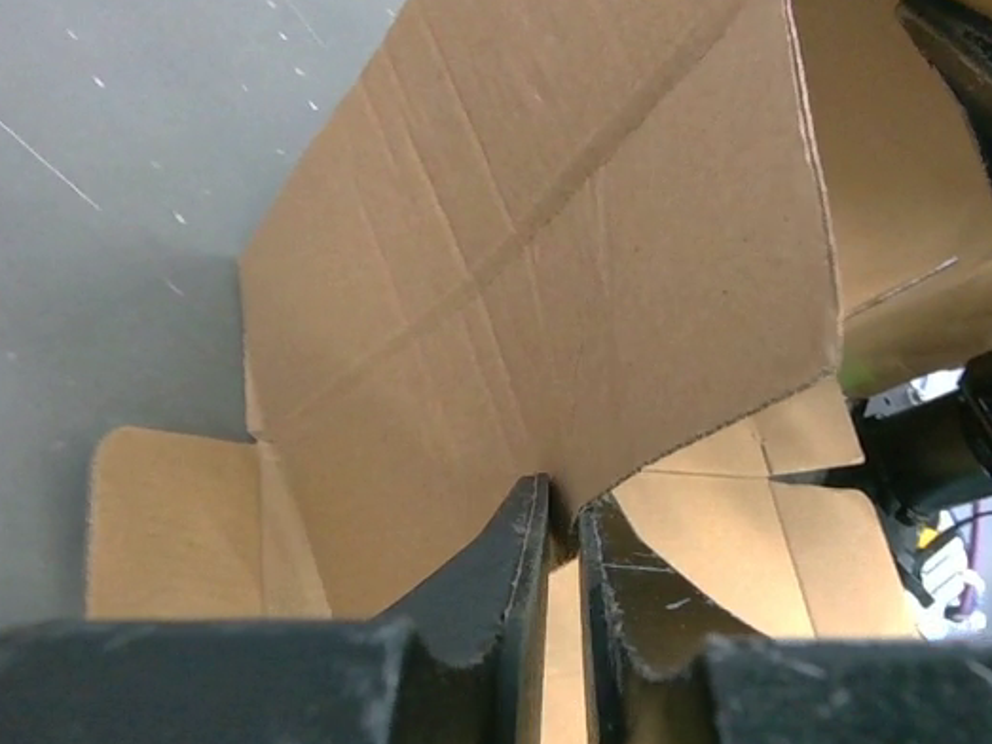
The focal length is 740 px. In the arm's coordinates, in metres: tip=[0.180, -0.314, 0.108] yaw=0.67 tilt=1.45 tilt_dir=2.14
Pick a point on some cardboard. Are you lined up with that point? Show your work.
Cardboard: pixel (571, 234)
Spot straight below the gripper: (358, 596)
Offset right in the picture ≈ -0.026 m (measured in the arm's xy plane; from this camera angle, the point appears right of the landing spot)
Offset up in the picture ≈ 0.030 m
Picture right, in the arm's axes = (cos(yaw), sin(yaw)) = (cos(0.67), sin(0.67)) = (0.784, 0.621)
Picture up, in the arm's axes = (-sin(yaw), cos(yaw)) = (-0.621, 0.784)
Move = offset right × picture right + offset up × picture up = -0.026 × (0.784, 0.621) + 0.030 × (-0.621, 0.784) = (-0.039, 0.007) m
Goal = tip + move = (0.180, -0.314) + (-0.039, 0.007) = (0.141, -0.307) m
Distance to move = √((-0.039)² + 0.007²) = 0.040 m
Lined up (within 0.02 m)? 0.040 ≥ 0.02, so no
